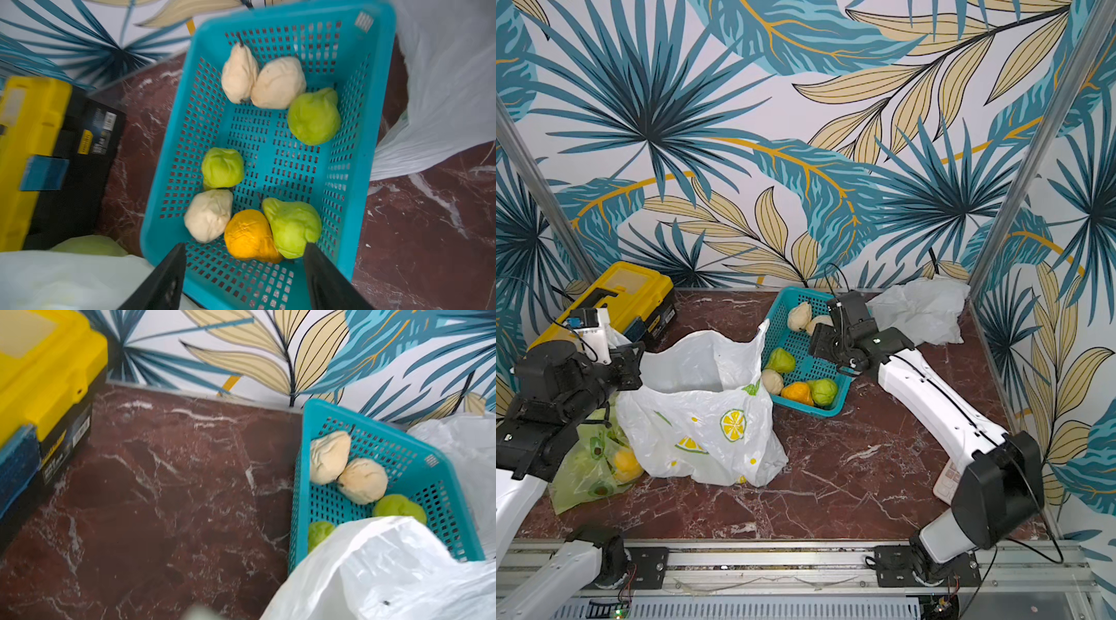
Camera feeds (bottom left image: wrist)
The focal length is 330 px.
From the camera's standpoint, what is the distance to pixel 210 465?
525 millimetres

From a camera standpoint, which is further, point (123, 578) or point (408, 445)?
point (408, 445)

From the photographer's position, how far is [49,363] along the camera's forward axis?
0.293 m

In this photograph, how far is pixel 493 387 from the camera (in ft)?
2.623

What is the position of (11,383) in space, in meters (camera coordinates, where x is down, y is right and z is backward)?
(-0.064, -0.199, -0.264)

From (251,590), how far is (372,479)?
248 mm

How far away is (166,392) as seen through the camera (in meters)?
0.605

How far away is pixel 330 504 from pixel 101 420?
1.255 feet

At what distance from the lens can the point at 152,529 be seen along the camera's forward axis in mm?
432

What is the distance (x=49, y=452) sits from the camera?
13.70 inches

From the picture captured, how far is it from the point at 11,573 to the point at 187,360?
39.5 cm

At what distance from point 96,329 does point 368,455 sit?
491 millimetres

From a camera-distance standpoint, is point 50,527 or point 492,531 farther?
point 492,531

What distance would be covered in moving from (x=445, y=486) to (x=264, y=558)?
0.310 m

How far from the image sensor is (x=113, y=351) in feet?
1.769

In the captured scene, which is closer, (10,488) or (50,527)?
(10,488)

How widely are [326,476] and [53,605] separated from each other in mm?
390

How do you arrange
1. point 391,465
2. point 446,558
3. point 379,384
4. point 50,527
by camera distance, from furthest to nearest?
1. point 379,384
2. point 391,465
3. point 50,527
4. point 446,558

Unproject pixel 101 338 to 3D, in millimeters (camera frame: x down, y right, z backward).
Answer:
(-136, -169, -364)

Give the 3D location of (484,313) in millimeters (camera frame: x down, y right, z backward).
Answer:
(-266, 439, -638)

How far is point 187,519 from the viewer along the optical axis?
45.7 cm

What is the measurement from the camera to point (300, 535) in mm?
389

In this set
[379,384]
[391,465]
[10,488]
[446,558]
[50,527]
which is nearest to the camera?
[446,558]
